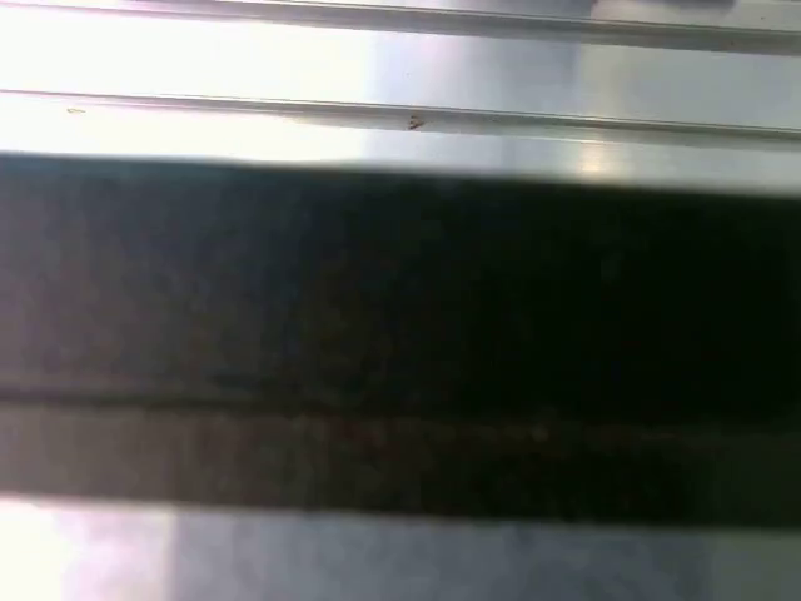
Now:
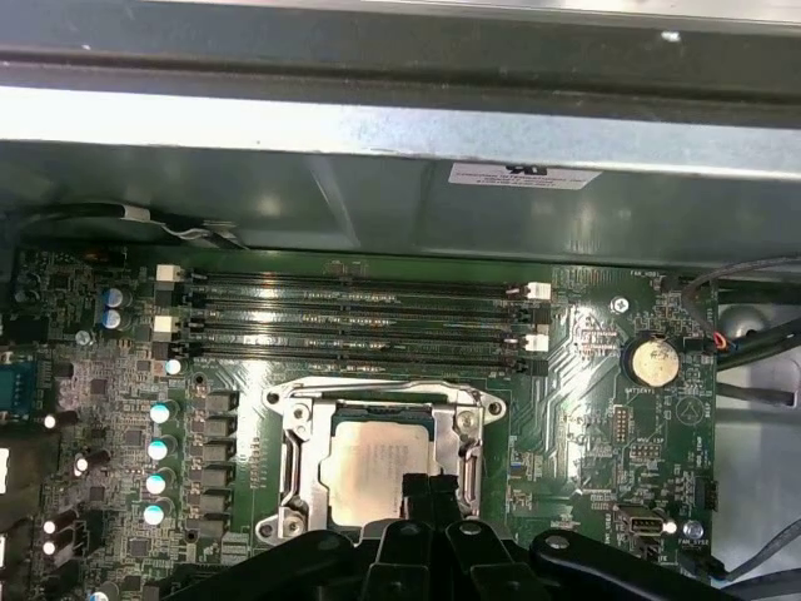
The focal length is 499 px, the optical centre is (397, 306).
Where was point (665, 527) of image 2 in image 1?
out of view
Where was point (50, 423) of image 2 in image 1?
out of view
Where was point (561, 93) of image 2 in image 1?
moved
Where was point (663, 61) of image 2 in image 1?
moved
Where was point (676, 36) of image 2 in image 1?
moved
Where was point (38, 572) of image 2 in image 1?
out of view
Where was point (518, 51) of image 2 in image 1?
moved
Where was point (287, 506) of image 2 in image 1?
out of view
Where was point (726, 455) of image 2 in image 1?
out of view
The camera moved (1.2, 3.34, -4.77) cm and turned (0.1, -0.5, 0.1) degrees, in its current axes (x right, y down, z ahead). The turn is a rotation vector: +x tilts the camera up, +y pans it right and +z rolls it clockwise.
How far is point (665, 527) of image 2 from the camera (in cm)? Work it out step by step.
Match in image 1: out of view, so can't triangulate
Depth by eye ≈ 19.8 cm
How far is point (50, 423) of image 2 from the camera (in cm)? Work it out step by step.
Match in image 1: out of view, so can't triangulate
Depth by eye ≈ 19.7 cm
